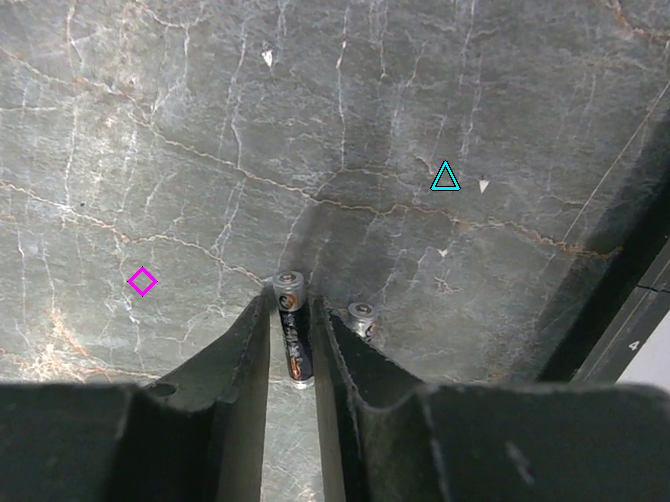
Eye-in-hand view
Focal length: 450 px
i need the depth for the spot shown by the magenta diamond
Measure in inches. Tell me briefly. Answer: 5.7 in.
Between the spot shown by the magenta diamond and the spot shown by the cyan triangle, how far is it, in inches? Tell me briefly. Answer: approx 4.0 in
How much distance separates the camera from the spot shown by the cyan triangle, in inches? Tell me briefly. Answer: Close to 5.4 in.
